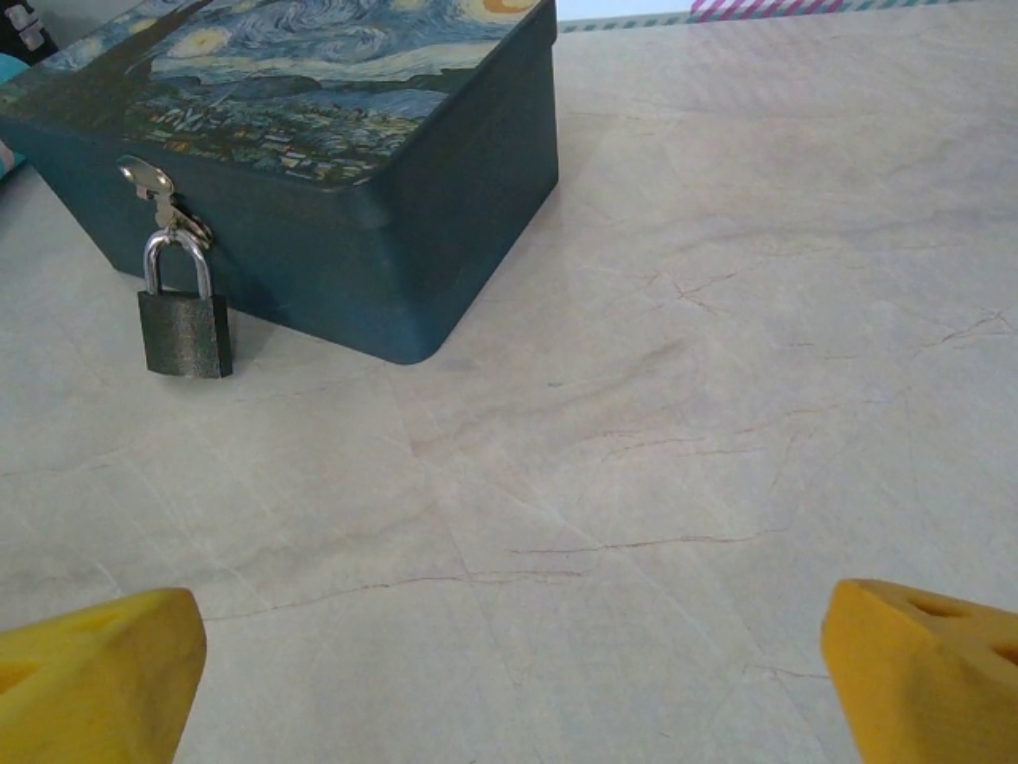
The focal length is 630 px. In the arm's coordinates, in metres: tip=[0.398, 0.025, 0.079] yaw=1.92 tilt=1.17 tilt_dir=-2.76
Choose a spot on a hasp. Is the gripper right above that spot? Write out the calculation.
Hasp: pixel (147, 179)
Where the gripper would land: (539, 724)
Error right in the picture ~ -0.111 m
Error up in the picture ~ 0.139 m
Picture right, in the arm's axes = (cos(yaw), sin(yaw)) = (cos(1.92), sin(1.92)) = (-0.342, 0.940)
Picture up, in the arm's axes = (-sin(yaw), cos(yaw)) = (-0.940, -0.342)
Move = error right * picture right + error up * picture up = -0.111 * (-0.342, 0.940) + 0.139 * (-0.940, -0.342) = (-0.093, -0.152) m
Goal = tip + move = (0.398, 0.025) + (-0.093, -0.152) = (0.305, -0.127) m
Length of the move = sqrt((-0.093)**2 + (-0.152)**2) = 0.178 m
Lined up (within 0.02 m)? 0.178 >= 0.02, so no
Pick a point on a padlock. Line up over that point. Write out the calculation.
Padlock: pixel (185, 327)
Where the gripper would land: (539, 724)
Error right in the picture ~ -0.113 m
Error up in the picture ~ 0.118 m
Picture right, in the arm's axes = (cos(yaw), sin(yaw)) = (cos(1.92), sin(1.92)) = (-0.342, 0.940)
Picture up, in the arm's axes = (-sin(yaw), cos(yaw)) = (-0.940, -0.342)
Move = error right * picture right + error up * picture up = -0.113 * (-0.342, 0.940) + 0.118 * (-0.940, -0.342) = (-0.072, -0.147) m
Goal = tip + move = (0.398, 0.025) + (-0.072, -0.147) = (0.326, -0.122) m
Length of the move = sqrt((-0.072)**2 + (-0.147)**2) = 0.164 m
Lined up already (within 0.02 m)? 0.164 >= 0.02, so no
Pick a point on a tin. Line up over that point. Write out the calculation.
Tin: pixel (398, 207)
Where the gripper would land: (539, 724)
Error right in the picture ~ -0.030 m
Error up in the picture ~ 0.114 m
Picture right, in the arm's axes = (cos(yaw), sin(yaw)) = (cos(1.92), sin(1.92)) = (-0.342, 0.940)
Picture up, in the arm's axes = (-sin(yaw), cos(yaw)) = (-0.940, -0.342)
Move = error right * picture right + error up * picture up = -0.030 * (-0.342, 0.940) + 0.114 * (-0.940, -0.342) = (-0.097, -0.067) m
Goal = tip + move = (0.398, 0.025) + (-0.097, -0.067) = (0.301, -0.042) m
Length of the move = sqrt((-0.097)**2 + (-0.067)**2) = 0.118 m
Lined up already (within 0.02 m)? 0.118 >= 0.02, so no
